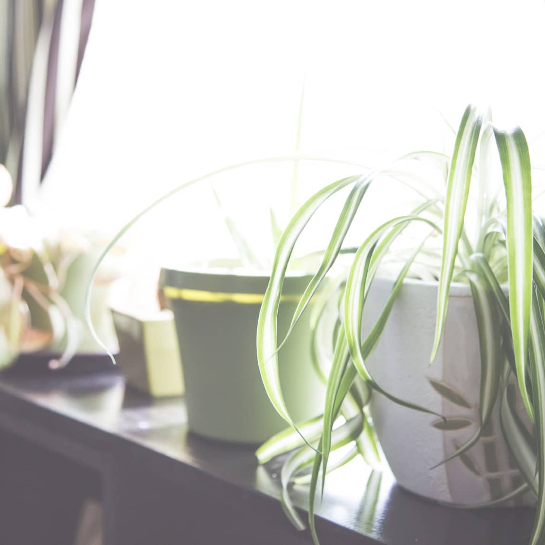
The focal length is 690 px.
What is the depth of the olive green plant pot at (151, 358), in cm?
84.9
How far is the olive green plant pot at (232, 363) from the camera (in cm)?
65.0
